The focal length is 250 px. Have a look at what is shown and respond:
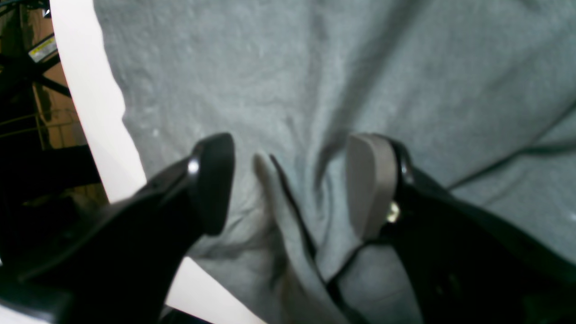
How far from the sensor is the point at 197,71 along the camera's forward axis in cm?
16.4

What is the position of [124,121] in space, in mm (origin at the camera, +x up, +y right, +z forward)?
(37, -150, 228)

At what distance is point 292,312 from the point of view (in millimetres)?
167

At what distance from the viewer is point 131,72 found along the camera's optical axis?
206 millimetres

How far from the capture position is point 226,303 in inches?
8.11

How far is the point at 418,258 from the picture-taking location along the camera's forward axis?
73 mm

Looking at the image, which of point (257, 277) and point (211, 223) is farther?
point (257, 277)

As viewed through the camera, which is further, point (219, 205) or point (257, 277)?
point (257, 277)

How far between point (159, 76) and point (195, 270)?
165 mm

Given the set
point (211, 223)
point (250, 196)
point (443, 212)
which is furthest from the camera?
point (250, 196)

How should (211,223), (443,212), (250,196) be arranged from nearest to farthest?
(443,212), (211,223), (250,196)

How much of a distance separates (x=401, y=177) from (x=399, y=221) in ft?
0.049

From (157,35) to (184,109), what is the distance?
0.058 metres

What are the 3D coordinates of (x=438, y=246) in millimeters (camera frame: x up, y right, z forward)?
(-23, 41, 66)

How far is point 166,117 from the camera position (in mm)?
193

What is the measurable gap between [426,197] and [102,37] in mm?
281

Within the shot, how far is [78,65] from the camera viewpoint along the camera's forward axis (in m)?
0.256

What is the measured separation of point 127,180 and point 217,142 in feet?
0.693

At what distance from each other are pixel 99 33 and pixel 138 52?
0.062 meters

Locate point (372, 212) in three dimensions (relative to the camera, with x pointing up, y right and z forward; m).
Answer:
(-0.016, 0.027, 0.077)

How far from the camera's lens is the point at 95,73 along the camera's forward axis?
0.240 m

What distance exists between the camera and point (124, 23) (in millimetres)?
199

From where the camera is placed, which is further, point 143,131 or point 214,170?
point 143,131
